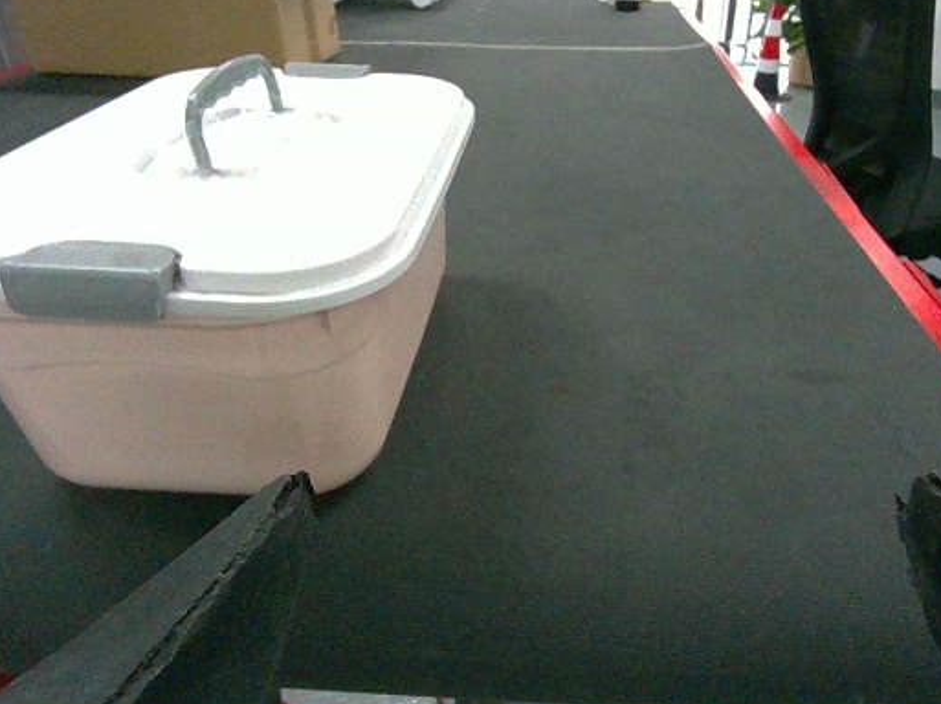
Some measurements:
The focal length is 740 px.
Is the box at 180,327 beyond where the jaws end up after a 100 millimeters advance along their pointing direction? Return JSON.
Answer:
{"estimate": true}
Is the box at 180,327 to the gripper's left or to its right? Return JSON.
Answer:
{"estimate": "left"}
